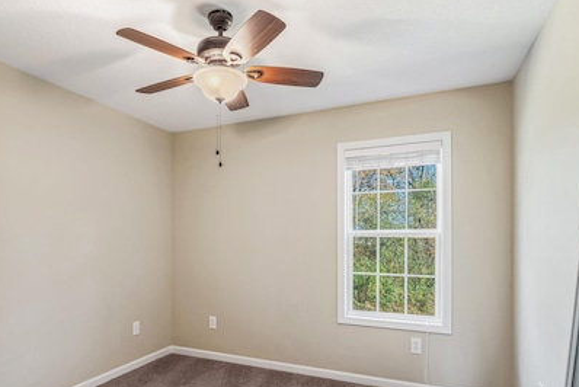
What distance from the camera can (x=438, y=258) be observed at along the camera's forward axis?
3131mm

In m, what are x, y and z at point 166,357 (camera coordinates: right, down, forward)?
(-1.28, 1.70, 3.61)

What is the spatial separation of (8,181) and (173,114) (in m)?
1.52

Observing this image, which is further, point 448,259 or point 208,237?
point 208,237

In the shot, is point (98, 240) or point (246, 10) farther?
point (98, 240)

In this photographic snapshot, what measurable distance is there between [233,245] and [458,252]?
6.53ft

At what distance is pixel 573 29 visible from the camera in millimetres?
1854

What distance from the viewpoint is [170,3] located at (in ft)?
6.31

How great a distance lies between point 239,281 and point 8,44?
257 centimetres

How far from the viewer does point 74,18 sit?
1982 mm

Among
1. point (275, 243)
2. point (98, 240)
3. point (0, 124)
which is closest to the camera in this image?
point (0, 124)

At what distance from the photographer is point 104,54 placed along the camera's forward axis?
237 cm

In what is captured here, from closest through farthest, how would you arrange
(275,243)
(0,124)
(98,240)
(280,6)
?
(280,6) → (0,124) → (98,240) → (275,243)

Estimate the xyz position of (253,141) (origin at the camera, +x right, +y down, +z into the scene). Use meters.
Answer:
(-0.37, -0.48, 3.74)

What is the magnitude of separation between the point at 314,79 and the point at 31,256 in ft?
7.38

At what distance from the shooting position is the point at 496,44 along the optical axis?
249 centimetres

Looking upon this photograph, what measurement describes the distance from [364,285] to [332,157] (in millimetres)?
1171

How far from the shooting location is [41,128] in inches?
104

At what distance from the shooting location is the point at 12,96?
2451 mm

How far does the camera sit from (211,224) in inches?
150

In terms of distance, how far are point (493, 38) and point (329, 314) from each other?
2297 millimetres

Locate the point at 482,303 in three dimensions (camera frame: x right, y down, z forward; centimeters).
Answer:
(144, 85, 295)

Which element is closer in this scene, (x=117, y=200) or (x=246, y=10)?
(x=246, y=10)
